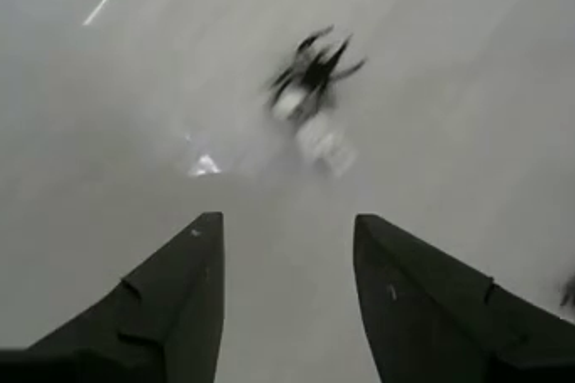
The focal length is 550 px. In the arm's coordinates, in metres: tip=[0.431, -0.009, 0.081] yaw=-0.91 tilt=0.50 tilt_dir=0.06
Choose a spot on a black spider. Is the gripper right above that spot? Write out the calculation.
Black spider: pixel (310, 73)
Spot straight below the gripper: (203, 212)
Error right in the picture ≈ 0.039 m
Error up in the picture ≈ 0.050 m
Picture right, in the arm's axes = (cos(yaw), sin(yaw)) = (cos(-0.91), sin(-0.91)) = (0.614, -0.790)
Picture up, in the arm's axes = (-sin(yaw), cos(yaw)) = (0.790, 0.614)
Move = error right × picture right + error up × picture up = 0.039 × (0.614, -0.790) + 0.050 × (0.790, 0.614) = (0.063, 0.000) m
Target = tip + move = (0.431, -0.009) + (0.063, 0.000) = (0.494, -0.009) m
Length of the move = √(0.063² + 0.000²) = 0.063 m
Lined up (within 0.02 m)? 0.063 ≥ 0.02, so no
